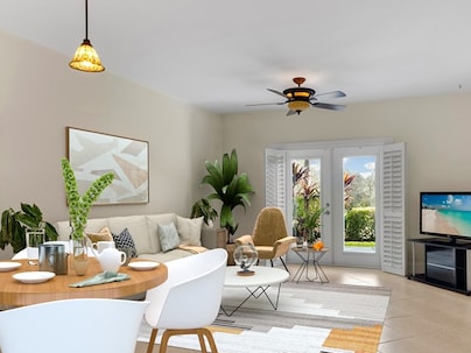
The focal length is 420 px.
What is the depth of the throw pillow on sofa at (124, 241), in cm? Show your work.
Edges: (120, 231), (131, 258)
Physical size ~ 30.4 cm
Size in pixels = sqrt((131 - 120)**2 + (258 - 231)**2) = 29 px
Distance from the camera = focal length * physical size / size in pixels = 420 * 30.4 / 29 = 440.3 cm
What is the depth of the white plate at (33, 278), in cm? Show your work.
Edges: (12, 276), (55, 276)
Physical size ~ 19.5 cm
Size in pixels = 55 - 12 = 43 px
Distance from the camera = focal length * physical size / size in pixels = 420 * 19.5 / 43 = 190.5 cm
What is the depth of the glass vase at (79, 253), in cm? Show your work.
Edges: (79, 237), (81, 276)
Physical size ~ 19.0 cm
Size in pixels = sqrt((81 - 79)**2 + (276 - 237)**2) = 39 px
Distance from the camera = focal length * physical size / size in pixels = 420 * 19.0 / 39 = 204.6 cm
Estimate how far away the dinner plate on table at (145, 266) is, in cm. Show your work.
Edges: (127, 265), (159, 265)
Physical size ~ 17.6 cm
Size in pixels = 159 - 127 = 32 px
Distance from the camera = focal length * physical size / size in pixels = 420 * 17.6 / 32 = 231.0 cm
